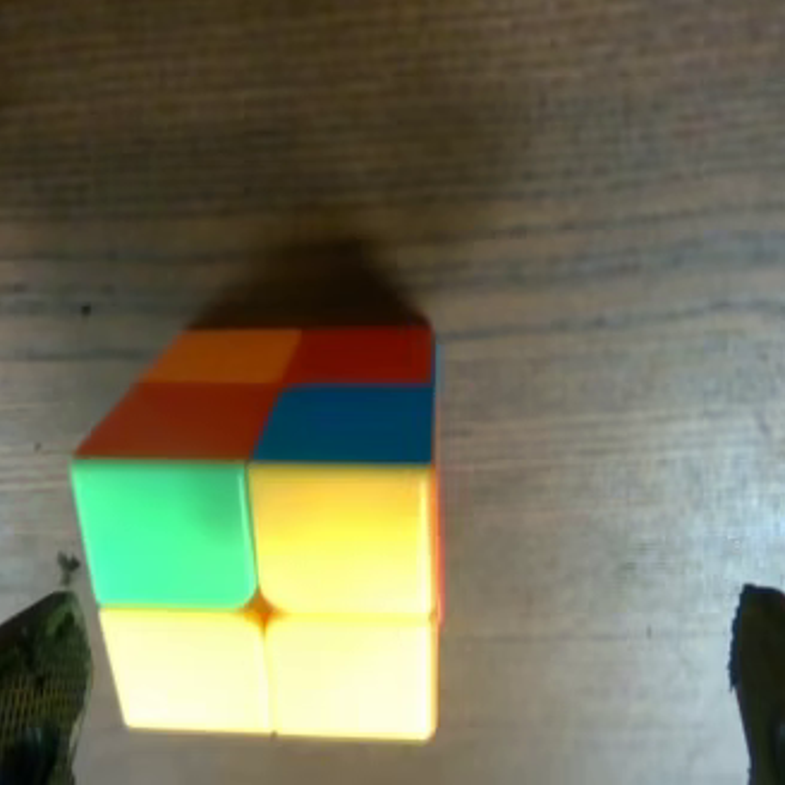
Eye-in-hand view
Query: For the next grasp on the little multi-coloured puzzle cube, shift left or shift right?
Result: left
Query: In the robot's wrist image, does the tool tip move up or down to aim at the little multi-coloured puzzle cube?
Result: up
